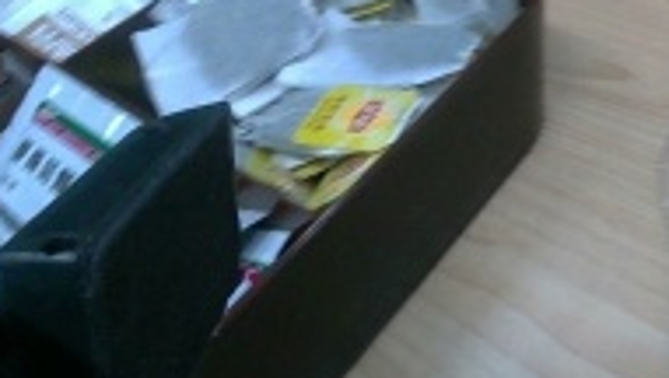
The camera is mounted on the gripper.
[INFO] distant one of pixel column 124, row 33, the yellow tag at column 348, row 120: pixel column 124, row 33
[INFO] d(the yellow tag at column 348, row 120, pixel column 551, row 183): 0.081 m
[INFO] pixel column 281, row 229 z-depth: 0.213 m
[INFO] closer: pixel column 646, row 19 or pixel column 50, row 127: pixel column 50, row 127
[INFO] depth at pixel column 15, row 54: 0.288 m
